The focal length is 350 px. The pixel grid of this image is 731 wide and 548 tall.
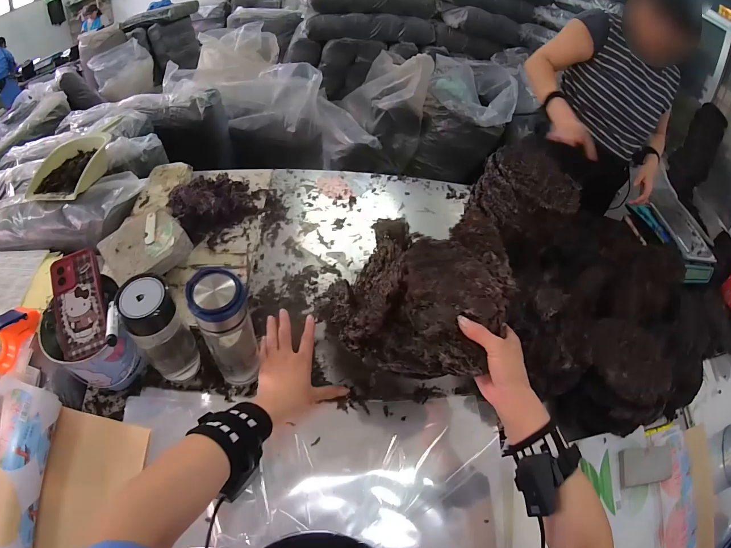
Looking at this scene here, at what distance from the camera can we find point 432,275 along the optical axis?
1.354ft

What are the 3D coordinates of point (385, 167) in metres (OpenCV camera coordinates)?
(0.107, -0.542, 1.722)

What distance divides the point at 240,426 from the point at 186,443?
0.066 metres

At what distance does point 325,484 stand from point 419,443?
0.493 ft

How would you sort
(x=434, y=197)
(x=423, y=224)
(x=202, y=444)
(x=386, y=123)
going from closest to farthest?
(x=202, y=444) → (x=423, y=224) → (x=434, y=197) → (x=386, y=123)

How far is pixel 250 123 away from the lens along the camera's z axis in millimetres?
1220

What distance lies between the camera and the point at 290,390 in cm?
41.5

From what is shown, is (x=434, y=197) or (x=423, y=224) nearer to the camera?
(x=423, y=224)

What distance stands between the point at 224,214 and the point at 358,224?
0.899ft

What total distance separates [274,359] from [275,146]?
1.007 metres

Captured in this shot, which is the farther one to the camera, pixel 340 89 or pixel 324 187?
pixel 340 89

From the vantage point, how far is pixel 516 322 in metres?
0.498

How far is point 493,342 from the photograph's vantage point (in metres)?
0.384

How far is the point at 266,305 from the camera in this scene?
551 millimetres

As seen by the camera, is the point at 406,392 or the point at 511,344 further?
the point at 406,392

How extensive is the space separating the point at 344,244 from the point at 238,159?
0.841m

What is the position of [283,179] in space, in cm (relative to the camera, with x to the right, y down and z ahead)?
(-19.0, -22.9, 79.4)

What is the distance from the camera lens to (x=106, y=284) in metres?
0.401

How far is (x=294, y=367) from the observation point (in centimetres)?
43.3

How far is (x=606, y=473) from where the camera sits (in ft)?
1.360

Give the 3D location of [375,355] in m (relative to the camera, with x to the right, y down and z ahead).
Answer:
(0.014, 0.106, 0.445)

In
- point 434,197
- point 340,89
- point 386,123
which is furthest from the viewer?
point 340,89

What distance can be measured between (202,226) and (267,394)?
0.365 meters
